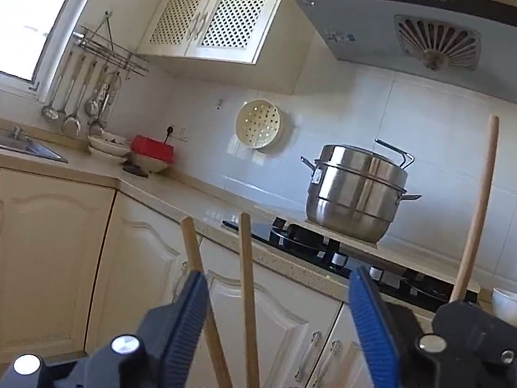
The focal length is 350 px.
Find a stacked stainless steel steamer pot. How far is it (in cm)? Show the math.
Location: (354, 194)
Edge pixels: (306, 198), (405, 189)
Apparent span = √((405 - 306)² + (198 - 189)²) = 99 px
Real span ≈ 29.0 cm
Distance from the camera = focal length × real span / apparent span = 350 × 29.0 / 99 = 102.5 cm
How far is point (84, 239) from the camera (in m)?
1.010
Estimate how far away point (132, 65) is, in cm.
154.8
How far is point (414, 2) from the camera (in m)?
0.793
